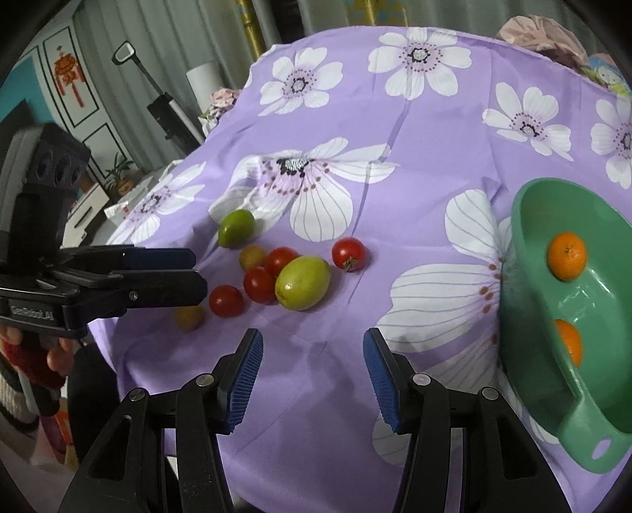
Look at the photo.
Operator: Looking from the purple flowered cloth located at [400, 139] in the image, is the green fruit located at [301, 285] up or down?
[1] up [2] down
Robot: [2] down
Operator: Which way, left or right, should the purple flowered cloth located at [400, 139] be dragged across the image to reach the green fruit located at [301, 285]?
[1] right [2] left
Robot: [2] left
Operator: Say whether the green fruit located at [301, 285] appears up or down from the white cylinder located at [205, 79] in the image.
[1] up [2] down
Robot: [2] down
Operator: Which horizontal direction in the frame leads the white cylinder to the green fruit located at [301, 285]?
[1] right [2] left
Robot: [1] right
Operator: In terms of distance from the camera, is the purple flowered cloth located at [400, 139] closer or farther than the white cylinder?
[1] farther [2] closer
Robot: [2] closer
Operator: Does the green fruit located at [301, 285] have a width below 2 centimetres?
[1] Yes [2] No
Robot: [2] No
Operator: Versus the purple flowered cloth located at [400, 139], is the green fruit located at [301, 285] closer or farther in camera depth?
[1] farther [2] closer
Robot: [2] closer
